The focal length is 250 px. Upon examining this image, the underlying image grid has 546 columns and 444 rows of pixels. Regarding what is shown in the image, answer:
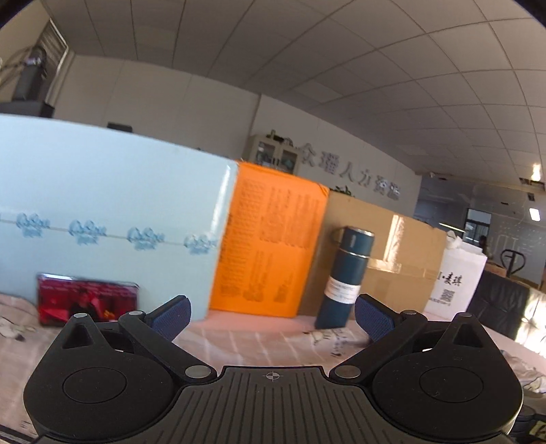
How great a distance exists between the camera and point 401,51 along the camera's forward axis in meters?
1.673

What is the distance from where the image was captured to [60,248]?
9.62 inches

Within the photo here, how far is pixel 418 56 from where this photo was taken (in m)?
1.631

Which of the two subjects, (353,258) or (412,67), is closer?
(353,258)

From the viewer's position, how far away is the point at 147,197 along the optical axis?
307 mm

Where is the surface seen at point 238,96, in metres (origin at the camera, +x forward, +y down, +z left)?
(3.650, -2.215, 0.571)

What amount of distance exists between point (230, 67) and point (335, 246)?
3.455m

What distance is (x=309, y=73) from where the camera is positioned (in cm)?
271.5

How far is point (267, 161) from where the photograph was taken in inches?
149.66

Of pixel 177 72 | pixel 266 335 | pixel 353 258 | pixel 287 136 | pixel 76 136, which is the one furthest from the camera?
pixel 287 136

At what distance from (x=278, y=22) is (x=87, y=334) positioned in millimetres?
2653

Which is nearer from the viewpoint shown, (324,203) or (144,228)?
(144,228)

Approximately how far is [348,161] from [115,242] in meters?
4.844

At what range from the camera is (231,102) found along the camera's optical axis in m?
3.635

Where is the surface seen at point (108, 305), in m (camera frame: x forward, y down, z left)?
(0.286, 0.096, 0.226)

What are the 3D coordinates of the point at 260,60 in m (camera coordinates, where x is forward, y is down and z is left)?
(2.640, -2.161, 0.170)

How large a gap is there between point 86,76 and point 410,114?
4.830 metres

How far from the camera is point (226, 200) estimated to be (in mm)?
379

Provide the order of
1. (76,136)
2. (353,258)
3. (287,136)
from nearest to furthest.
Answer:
(76,136)
(353,258)
(287,136)

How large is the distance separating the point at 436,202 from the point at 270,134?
4.475 meters

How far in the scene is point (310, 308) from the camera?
53.2 centimetres

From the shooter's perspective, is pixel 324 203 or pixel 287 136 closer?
pixel 324 203

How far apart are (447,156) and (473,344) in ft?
16.486
